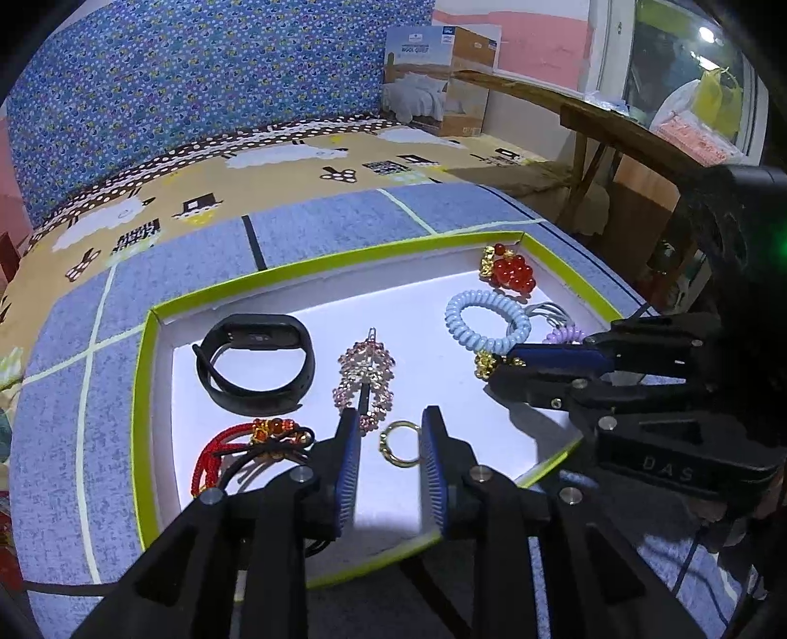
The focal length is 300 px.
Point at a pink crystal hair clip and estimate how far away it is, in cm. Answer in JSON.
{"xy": [367, 379], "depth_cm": 14.9}
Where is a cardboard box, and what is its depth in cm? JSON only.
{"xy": [438, 79], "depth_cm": 84.3}
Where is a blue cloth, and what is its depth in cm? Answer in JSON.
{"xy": [320, 226], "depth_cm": 25.8}
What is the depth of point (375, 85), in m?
1.051
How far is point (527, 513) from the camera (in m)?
0.064
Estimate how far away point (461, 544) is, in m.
0.101
